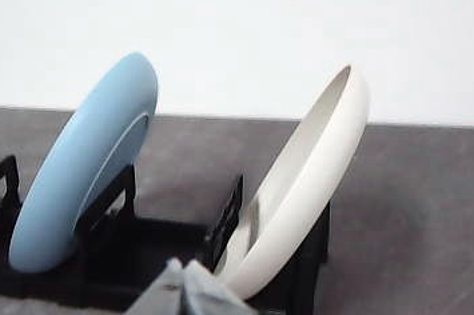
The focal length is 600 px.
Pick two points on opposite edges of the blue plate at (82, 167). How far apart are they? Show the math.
Actual span ≈ 18.6 cm
Edge pixels: (15, 270), (152, 66)
Span in pixels = √((152 - 15)² + (270 - 66)²) = 246 px
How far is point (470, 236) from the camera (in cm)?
53.5
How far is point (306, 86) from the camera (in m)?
0.794
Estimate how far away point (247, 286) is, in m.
0.388
